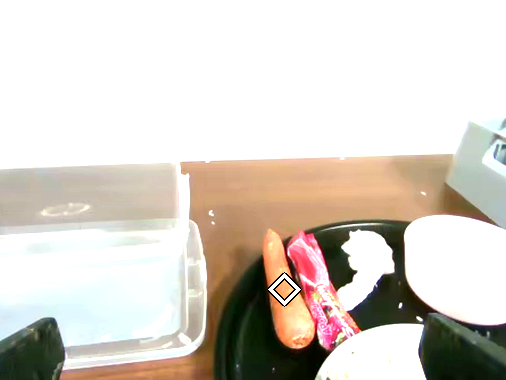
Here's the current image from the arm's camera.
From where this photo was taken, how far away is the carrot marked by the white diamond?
About 0.317 m.
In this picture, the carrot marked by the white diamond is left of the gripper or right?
Right.
